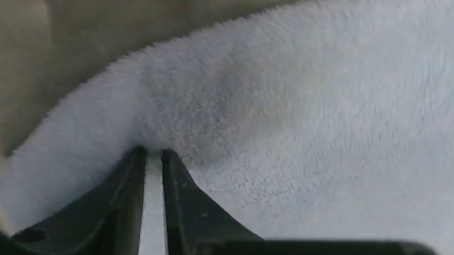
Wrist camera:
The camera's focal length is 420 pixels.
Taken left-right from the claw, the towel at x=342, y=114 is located 6.8 centimetres right.
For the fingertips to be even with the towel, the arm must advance 1.2 centimetres.
